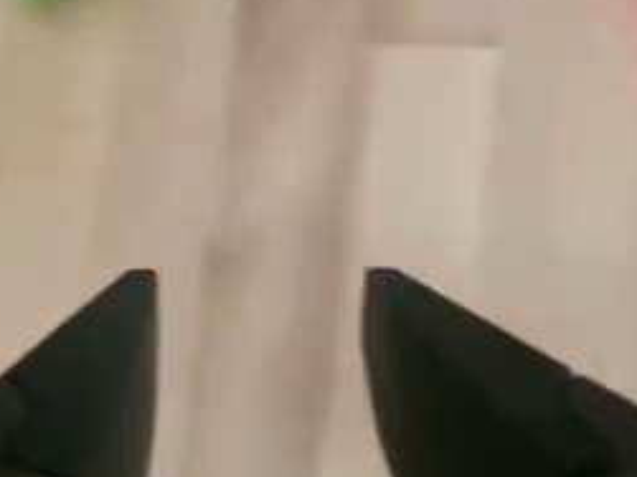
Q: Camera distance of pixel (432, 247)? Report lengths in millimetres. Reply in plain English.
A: Measured from the camera, pixel (432, 247) is 284 millimeters away.
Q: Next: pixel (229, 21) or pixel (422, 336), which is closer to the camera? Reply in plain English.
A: Measured from the camera, the closer of pixel (229, 21) and pixel (422, 336) is pixel (422, 336).
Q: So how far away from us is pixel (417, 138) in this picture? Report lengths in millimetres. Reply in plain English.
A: In camera coordinates, pixel (417, 138) has a depth of 289 millimeters.
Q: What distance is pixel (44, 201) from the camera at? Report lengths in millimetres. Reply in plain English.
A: Seen from the camera, pixel (44, 201) lies at a depth of 300 millimeters.
